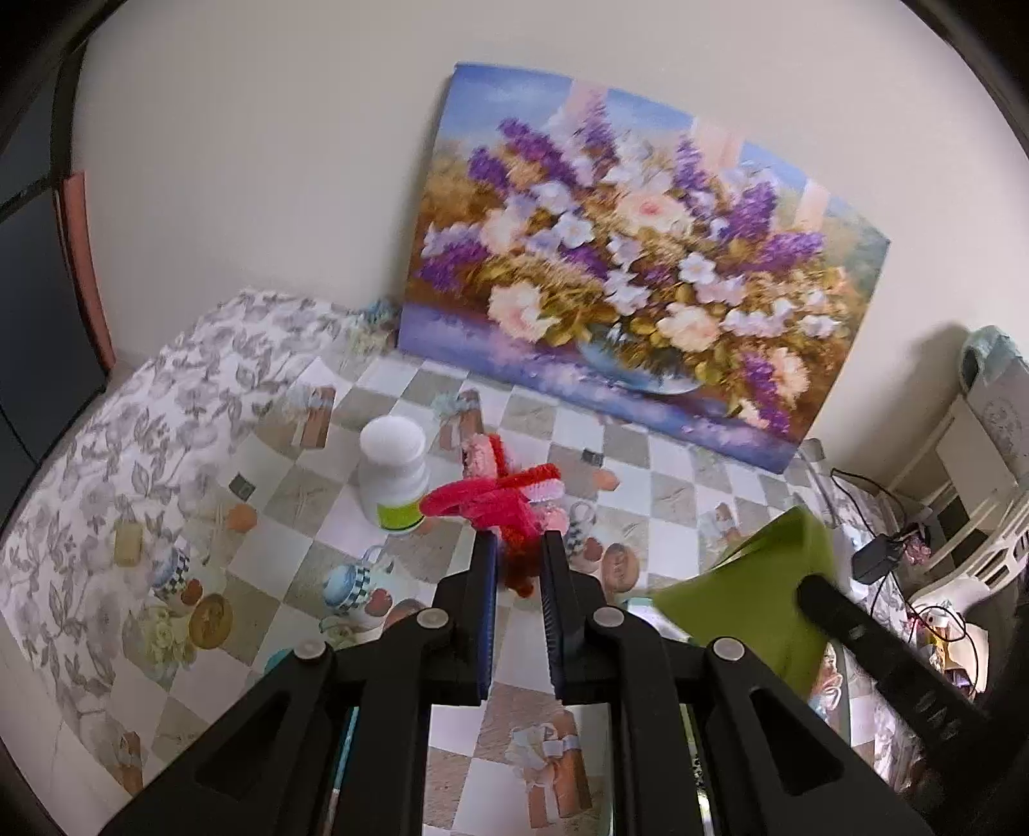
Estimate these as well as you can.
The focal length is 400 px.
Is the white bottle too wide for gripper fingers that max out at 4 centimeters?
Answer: yes
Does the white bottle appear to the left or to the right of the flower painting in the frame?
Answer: left
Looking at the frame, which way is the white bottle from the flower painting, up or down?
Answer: down
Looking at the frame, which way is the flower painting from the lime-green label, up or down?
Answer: up
